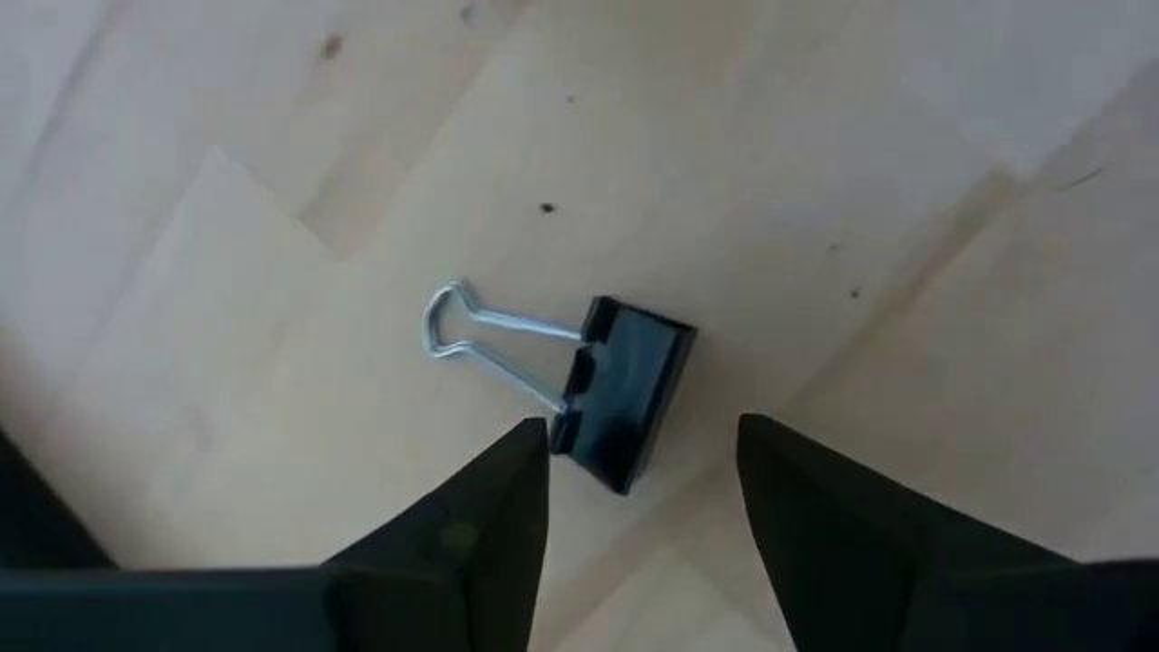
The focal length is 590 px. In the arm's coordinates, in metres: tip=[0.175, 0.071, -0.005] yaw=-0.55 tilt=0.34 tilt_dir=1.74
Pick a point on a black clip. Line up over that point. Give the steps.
Black clip: at (616, 392)
Going straight down, the gripper lands at: (638, 433)
Error right in the picture ≈ -0.003 m
Error up in the picture ≈ 0.009 m
Picture right, in the arm's axes = (cos(yaw), sin(yaw)) = (cos(-0.55), sin(-0.55)) = (0.853, -0.523)
Picture up, in the arm's axes = (-sin(yaw), cos(yaw)) = (0.523, 0.853)
Move = error right × picture right + error up × picture up = -0.003 × (0.853, -0.523) + 0.009 × (0.523, 0.853) = (0.002, 0.009) m
Goal = tip + move = (0.175, 0.071) + (0.002, 0.009) = (0.177, 0.080) m
Length of the move = √(0.002² + 0.009²) = 0.009 m
Lined up already (within 0.02 m)? 0.009 < 0.02, so yes
